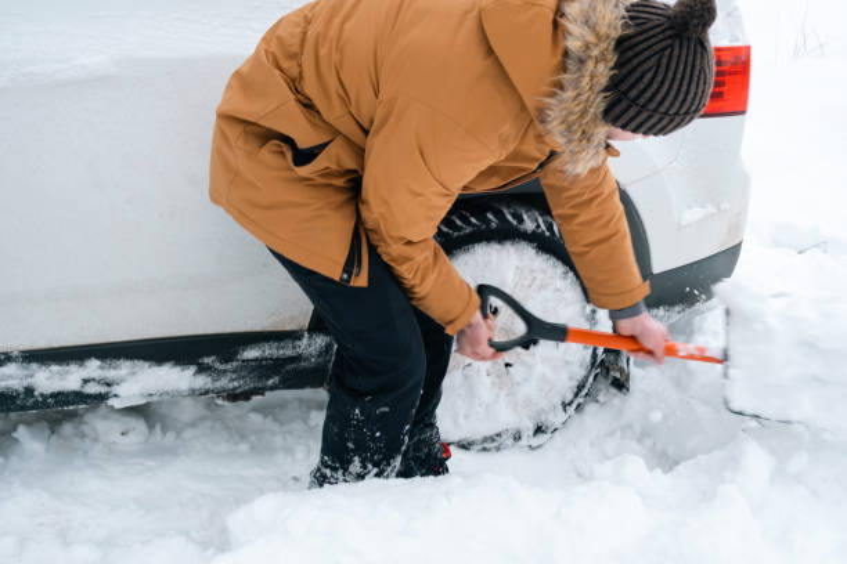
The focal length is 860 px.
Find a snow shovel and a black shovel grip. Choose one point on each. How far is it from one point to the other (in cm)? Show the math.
Snow shovel: at (537, 331), depth ~ 208.9 cm
Black shovel grip: at (525, 315), depth ~ 207.7 cm
Offset in the image plane ~ 4.9 cm
Depth offset = 208.9 - 207.7 = 1.2 cm
Total distance = sqrt(offset in the image plane**2 + depth offset**2) = sqrt(4.9**2 + 1.2**2) = 5.0 cm
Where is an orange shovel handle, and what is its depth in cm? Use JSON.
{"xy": [638, 349], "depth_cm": 211.5}
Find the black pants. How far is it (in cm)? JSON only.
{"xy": [377, 378], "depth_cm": 198.0}
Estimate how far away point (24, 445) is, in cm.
239.5
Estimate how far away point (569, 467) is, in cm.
245.3
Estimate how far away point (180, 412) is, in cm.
257.6
